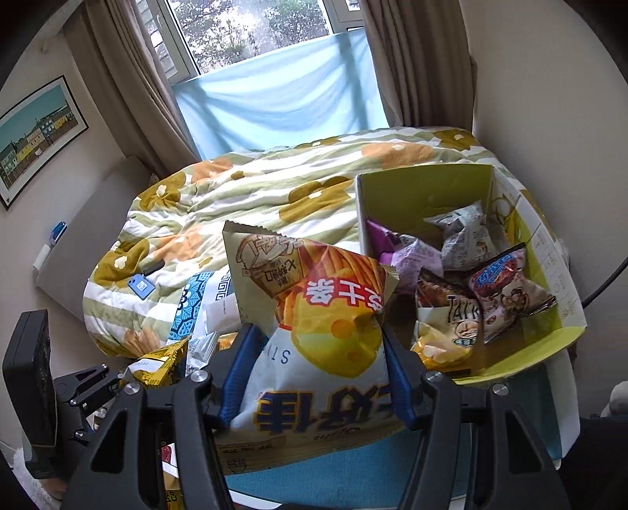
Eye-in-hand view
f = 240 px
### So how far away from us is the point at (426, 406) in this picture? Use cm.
The point at (426, 406) sits about 6.3 cm away.

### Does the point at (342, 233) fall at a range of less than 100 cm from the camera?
yes

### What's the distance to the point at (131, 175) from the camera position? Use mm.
Looks like 1093 mm.

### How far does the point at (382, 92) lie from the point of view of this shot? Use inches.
Estimated at 39.1 in.

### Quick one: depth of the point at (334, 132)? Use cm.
It's 130.0 cm away.

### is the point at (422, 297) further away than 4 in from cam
yes

